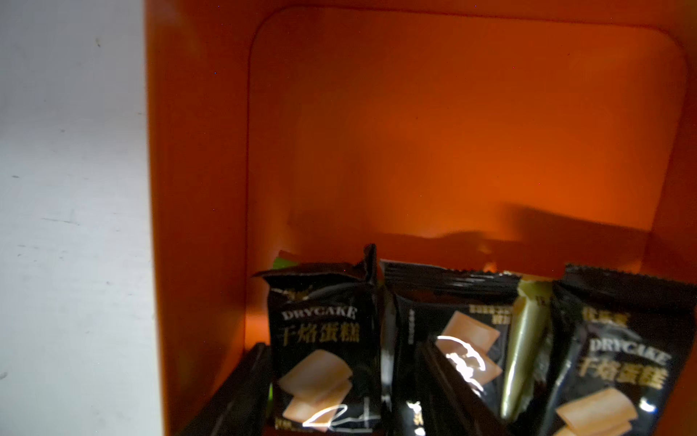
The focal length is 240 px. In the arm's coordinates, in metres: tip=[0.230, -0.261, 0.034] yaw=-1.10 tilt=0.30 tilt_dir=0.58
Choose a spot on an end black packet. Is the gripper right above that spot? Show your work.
End black packet: at (324, 339)
Going straight down, the gripper lands at: (345, 351)
Gap right in the picture ≈ -0.008 m
Gap up in the picture ≈ 0.007 m
Picture right, in the arm's axes = (cos(yaw), sin(yaw)) = (cos(-1.10), sin(-1.10)) = (0.454, -0.891)
Picture up, in the arm's axes = (-sin(yaw), cos(yaw)) = (0.891, 0.454)
Move = gap right · picture right + gap up · picture up = -0.008 · (0.454, -0.891) + 0.007 · (0.891, 0.454) = (0.003, 0.010) m
New position = tip + move = (0.230, -0.261) + (0.003, 0.010) = (0.233, -0.251) m
Distance to move = √(0.003² + 0.010²) = 0.010 m
Lined up (within 0.02 m)? 0.010 < 0.02, so yes
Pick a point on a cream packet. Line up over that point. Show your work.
Cream packet: at (527, 339)
Going straight down, the gripper lands at: (345, 351)
Gap right in the picture ≈ 0.066 m
Gap up in the picture ≈ 0.009 m
Picture right, in the arm's axes = (cos(yaw), sin(yaw)) = (cos(-1.10), sin(-1.10)) = (0.454, -0.891)
Picture up, in the arm's axes = (-sin(yaw), cos(yaw)) = (0.891, 0.454)
Move = gap right · picture right + gap up · picture up = 0.066 · (0.454, -0.891) + 0.009 · (0.891, 0.454) = (0.038, -0.055) m
New position = tip + move = (0.230, -0.261) + (0.038, -0.055) = (0.268, -0.316) m
Distance to move = √(0.038² + (-0.055)²) = 0.067 m
Lined up to begin with (within 0.02 m)? 0.067 ≥ 0.02, so no
